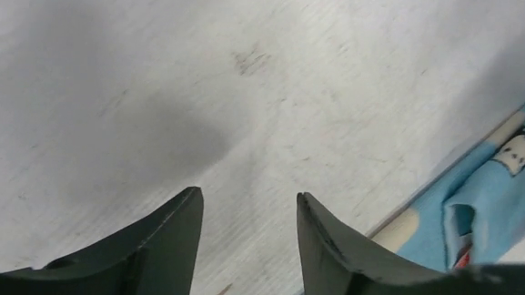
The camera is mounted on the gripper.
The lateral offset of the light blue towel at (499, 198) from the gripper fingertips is 18.7 cm to the right.
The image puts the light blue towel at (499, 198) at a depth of 27.1 cm.
